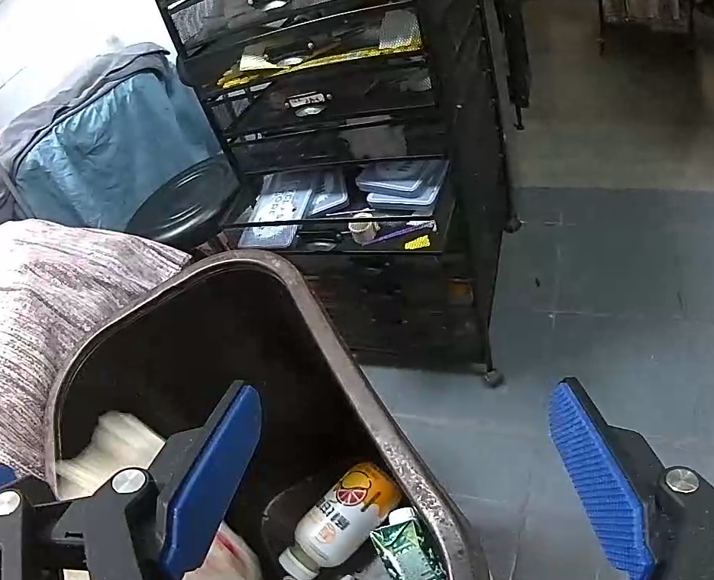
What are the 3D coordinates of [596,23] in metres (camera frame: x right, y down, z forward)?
(1.418, -1.618, 2.239)

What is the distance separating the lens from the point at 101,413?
1.003ft

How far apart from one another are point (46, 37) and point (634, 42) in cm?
271.5

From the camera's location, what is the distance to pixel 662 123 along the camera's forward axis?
136.0 centimetres

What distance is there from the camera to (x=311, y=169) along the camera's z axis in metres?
0.662

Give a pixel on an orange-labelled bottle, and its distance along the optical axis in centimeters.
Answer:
(345, 511), 42.0 centimeters

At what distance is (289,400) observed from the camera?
1.336 ft

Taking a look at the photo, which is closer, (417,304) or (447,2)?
(447,2)

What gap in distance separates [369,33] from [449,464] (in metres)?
0.720

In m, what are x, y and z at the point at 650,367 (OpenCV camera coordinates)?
(0.582, 0.165, 0.802)

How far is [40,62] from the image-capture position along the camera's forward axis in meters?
1.304

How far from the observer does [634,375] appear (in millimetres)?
807

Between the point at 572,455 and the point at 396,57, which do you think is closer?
the point at 572,455

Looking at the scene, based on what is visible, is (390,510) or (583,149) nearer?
(390,510)

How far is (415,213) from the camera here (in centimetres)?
60.0

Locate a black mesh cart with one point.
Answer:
[345,118]

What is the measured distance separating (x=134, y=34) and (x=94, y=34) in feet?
0.626

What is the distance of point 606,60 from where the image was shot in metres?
1.822

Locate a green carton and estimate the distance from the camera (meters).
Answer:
[414, 568], 0.370 meters

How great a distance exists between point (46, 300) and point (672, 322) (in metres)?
1.072
